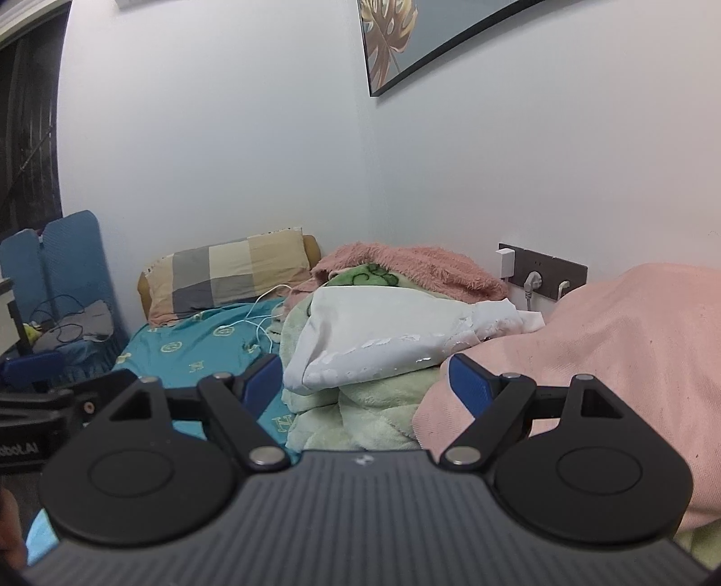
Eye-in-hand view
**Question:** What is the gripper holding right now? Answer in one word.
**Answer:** Nothing

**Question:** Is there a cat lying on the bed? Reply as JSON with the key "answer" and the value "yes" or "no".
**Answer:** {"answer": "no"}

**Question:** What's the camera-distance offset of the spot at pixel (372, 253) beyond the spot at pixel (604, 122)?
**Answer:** About 10.8 inches.

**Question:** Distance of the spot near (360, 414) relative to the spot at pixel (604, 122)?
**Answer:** About 22.7 inches.

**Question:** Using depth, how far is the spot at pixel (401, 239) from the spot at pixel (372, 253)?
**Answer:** About 24.3 inches.

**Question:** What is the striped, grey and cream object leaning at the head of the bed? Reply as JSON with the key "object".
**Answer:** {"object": "pillow"}

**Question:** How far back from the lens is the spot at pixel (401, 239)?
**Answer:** About 50.1 inches.

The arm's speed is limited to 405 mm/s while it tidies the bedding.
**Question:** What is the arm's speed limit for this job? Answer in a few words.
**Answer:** 405 mm/s

